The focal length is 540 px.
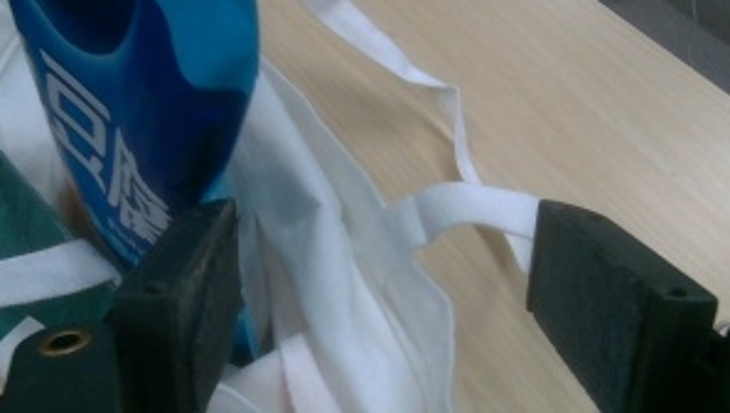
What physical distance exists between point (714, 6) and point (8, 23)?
2013mm

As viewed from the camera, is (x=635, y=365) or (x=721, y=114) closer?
(x=635, y=365)

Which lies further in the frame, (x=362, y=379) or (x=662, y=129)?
(x=662, y=129)

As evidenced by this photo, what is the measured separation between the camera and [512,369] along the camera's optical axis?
294 millimetres

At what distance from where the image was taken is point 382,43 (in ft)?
1.18

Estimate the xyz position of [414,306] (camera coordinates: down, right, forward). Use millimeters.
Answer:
(38, 18, 204)

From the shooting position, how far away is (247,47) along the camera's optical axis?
0.12 m

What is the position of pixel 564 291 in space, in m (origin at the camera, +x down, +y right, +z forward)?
(0.014, 0.034, 0.092)

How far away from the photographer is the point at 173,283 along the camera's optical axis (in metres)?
0.07

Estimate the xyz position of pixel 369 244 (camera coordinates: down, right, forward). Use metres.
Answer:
(0.015, 0.002, 0.215)

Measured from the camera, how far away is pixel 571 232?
90 millimetres

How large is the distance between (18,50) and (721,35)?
1897 millimetres

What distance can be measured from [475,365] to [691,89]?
0.31 m

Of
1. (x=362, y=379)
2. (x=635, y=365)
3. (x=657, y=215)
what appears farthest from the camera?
(x=657, y=215)

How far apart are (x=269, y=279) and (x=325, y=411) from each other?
2.64 inches

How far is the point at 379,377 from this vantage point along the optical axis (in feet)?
0.64

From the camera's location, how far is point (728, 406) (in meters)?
0.07

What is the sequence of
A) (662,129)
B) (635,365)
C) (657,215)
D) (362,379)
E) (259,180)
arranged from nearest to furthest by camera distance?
(635,365) < (362,379) < (259,180) < (657,215) < (662,129)

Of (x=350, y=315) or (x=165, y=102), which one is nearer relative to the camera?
(x=165, y=102)

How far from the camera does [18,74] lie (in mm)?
317

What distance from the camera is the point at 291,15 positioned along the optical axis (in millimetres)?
442

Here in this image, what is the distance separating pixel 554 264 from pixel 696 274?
0.992ft

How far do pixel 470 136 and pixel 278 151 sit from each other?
19.4cm
